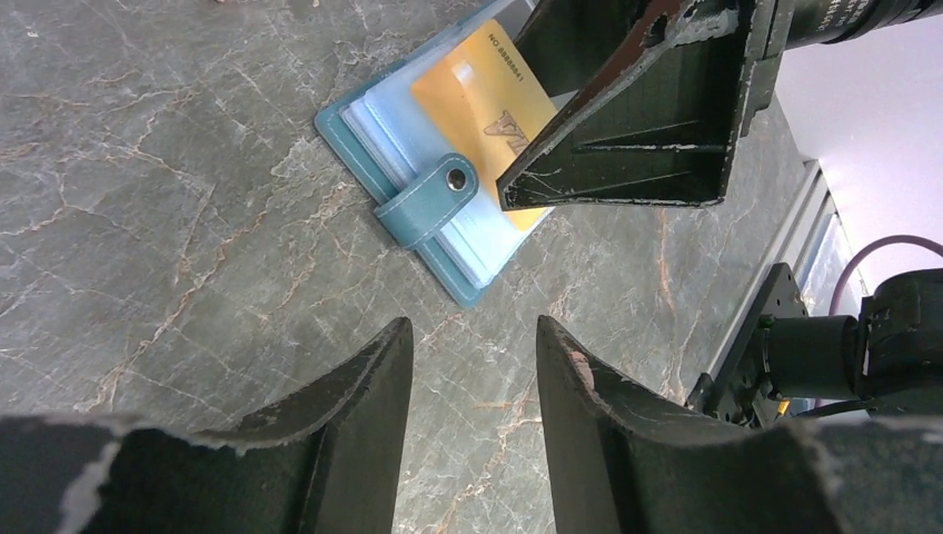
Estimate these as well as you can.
Measure the sideways offset of the gold credit card from the jaws. [cm] Approximately 0.5 cm to the right.
Can you tell how far the gold credit card is from the camera, in cm? It's 21.9 cm away.
